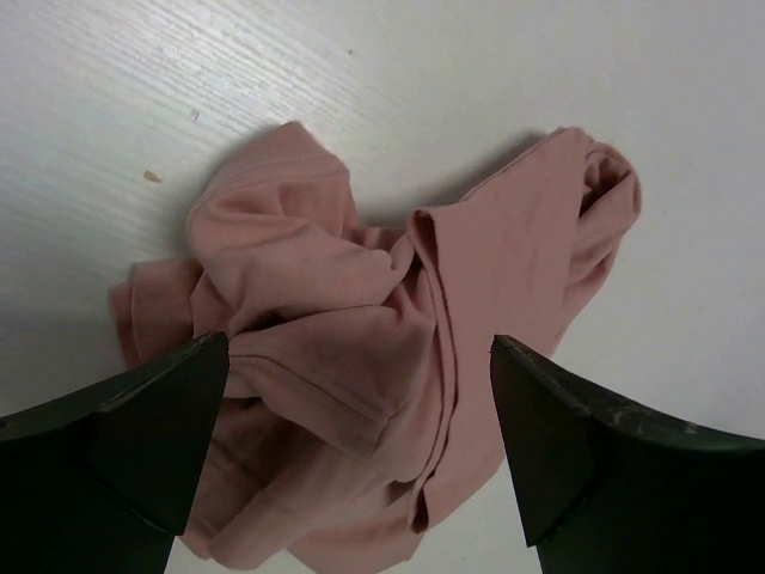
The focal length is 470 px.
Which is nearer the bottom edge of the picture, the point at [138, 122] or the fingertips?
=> the fingertips
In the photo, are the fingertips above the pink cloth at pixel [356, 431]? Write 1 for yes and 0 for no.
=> 1
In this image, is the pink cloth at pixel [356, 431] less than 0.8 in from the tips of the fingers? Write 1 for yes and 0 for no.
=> 0
